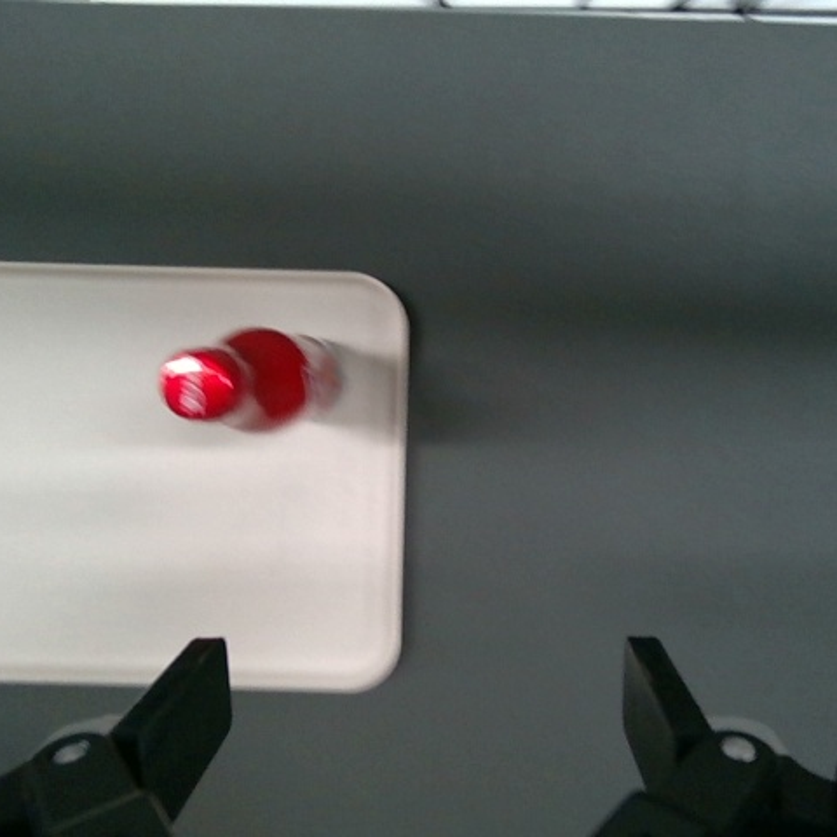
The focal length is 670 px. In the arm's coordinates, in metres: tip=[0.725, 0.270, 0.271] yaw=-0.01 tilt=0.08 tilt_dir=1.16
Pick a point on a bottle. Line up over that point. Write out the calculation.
Bottle: pixel (265, 379)
Spot straight below the gripper: (435, 480)
Error right in the picture ≈ -0.067 m
Error up in the picture ≈ 0.065 m
Picture right, in the arm's axes = (cos(yaw), sin(yaw)) = (cos(-0.01), sin(-0.01)) = (1.000, -0.010)
Picture up, in the arm's axes = (-sin(yaw), cos(yaw)) = (0.010, 1.000)
Move = error right × picture right + error up × picture up = -0.067 × (1.000, -0.010) + 0.065 × (0.010, 1.000) = (-0.066, 0.066) m
Target = tip + move = (0.725, 0.270) + (-0.066, 0.066) = (0.659, 0.336) m
Length of the move = √((-0.066)² + 0.066²) = 0.093 m
Lined up before moving (within 0.02 m)? 0.093 ≥ 0.02, so no
